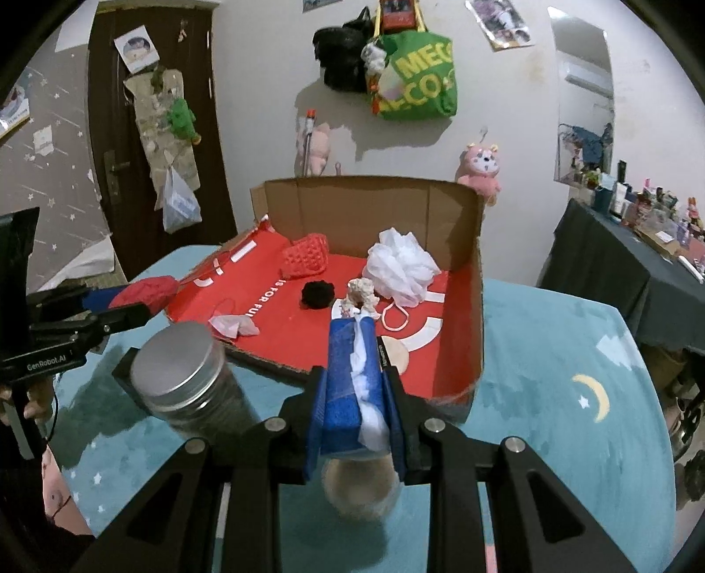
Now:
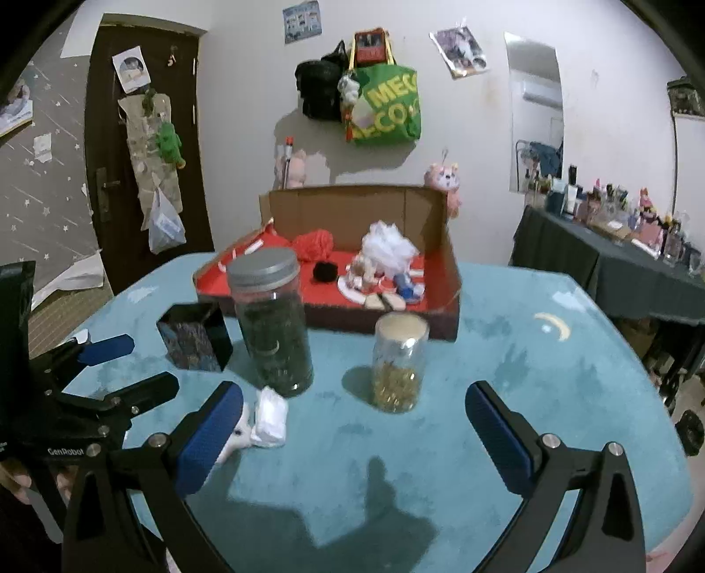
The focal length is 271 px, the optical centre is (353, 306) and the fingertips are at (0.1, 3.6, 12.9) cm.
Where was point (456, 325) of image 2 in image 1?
[466, 412]
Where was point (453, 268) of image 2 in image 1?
[478, 320]
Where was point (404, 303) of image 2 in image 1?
[407, 355]
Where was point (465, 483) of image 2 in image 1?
out of view
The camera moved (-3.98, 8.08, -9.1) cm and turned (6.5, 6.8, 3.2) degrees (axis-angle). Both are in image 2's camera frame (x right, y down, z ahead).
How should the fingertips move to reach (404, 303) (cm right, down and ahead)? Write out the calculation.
In image 1: (407, 355)
Lens distortion: small
Corrected for the turn = (407, 355) rotated by (-6.5, -6.8, -3.2) degrees = (379, 384)
Disparity in y = 384 - 303 = 81 px
Pixels from centre = 384 - 306 = 78 px
Depth = (focal length × move down - pixels from centre × move ahead) / disparity = (271 × 8.08 - 78 × (-9.1)) / 81 = (2189.68 - (-709.8)) / 81 = 2899.48 / 81 = 35.8 cm
Right of the camera ≈ 6.9 cm
Down from the camera ≈ -0.4 cm
Offset = (right, down, depth) - fingertips = (6.9, -0.4, 35.8) - (0.1, 3.6, 12.9) = (6.8, -4.0, 22.9) cm
Between the fingers? no
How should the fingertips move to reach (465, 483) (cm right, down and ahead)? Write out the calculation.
In image 1: out of view, so can't triangulate
Estimated depth ≈ 15.4 cm
Right of the camera ≈ 8.2 cm
Down from the camera ≈ 12.9 cm
Offset = (right, down, depth) - fingertips = (8.2, 12.9, 15.4) - (0.1, 3.6, 12.9) = (8.1, 9.3, 2.5) cm
Between the fingers? no
